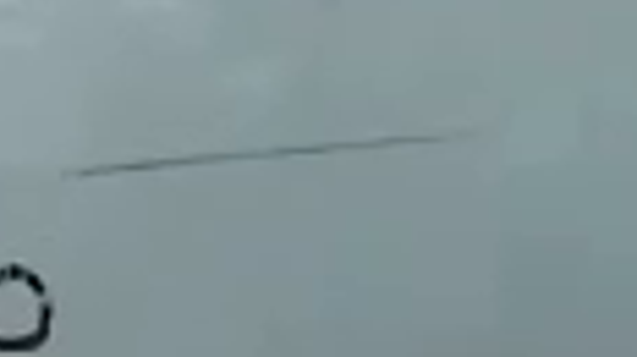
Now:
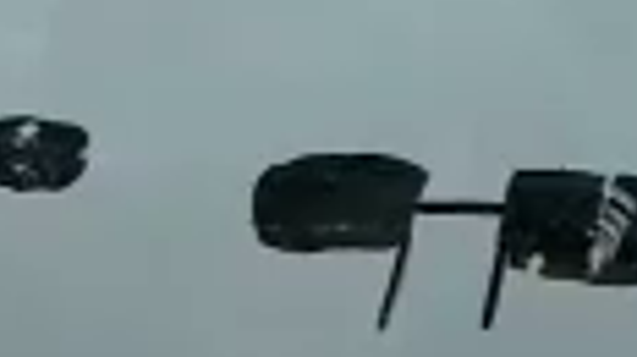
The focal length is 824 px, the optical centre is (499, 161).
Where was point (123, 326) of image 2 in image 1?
out of view
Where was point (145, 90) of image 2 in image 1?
out of view
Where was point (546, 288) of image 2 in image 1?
out of view
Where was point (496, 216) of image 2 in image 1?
out of view
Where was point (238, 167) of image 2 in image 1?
out of view
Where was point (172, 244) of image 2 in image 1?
out of view
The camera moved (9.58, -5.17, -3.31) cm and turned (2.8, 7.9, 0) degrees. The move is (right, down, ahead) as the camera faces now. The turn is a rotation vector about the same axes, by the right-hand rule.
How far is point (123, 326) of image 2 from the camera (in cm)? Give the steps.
Same point in image 1: out of view, so can't triangulate
Estimated depth ~ 15.6 cm
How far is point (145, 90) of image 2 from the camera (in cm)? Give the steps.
Same point in image 1: out of view, so can't triangulate
Estimated depth ~ 15.8 cm
